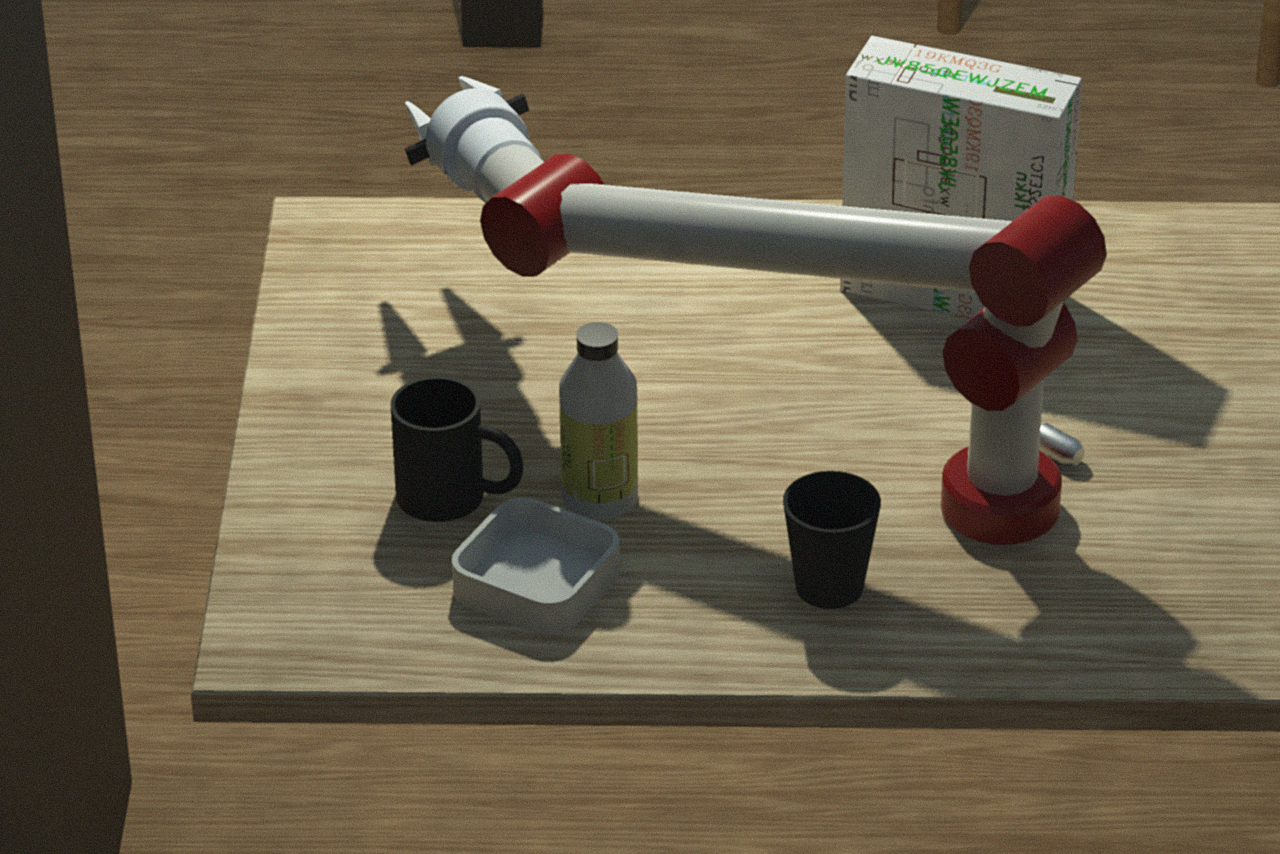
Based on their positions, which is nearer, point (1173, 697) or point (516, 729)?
point (1173, 697)

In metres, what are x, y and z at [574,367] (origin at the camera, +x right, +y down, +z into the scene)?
(-0.047, -0.043, 2.845)

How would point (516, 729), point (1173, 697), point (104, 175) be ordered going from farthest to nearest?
point (104, 175)
point (516, 729)
point (1173, 697)

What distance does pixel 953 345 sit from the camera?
279.9 cm

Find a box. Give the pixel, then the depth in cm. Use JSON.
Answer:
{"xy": [953, 145], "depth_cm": 300.4}

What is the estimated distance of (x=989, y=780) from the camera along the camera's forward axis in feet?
11.966

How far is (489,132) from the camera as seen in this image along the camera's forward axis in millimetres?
2972

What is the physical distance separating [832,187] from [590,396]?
1.616 metres

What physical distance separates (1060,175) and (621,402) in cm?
40.6

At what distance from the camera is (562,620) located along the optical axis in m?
2.794

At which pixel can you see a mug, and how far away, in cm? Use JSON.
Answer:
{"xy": [444, 450], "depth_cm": 286.1}

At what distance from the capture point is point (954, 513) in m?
2.876

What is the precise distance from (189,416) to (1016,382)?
150.5 cm

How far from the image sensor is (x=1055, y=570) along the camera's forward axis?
9.357ft

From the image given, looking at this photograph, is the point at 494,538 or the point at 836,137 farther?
the point at 836,137

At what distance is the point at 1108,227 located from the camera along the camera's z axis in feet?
10.476

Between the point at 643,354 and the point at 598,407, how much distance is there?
0.751 ft

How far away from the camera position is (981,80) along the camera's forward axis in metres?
2.995

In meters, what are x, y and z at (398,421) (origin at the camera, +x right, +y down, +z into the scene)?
(-0.174, -0.004, 2.860)
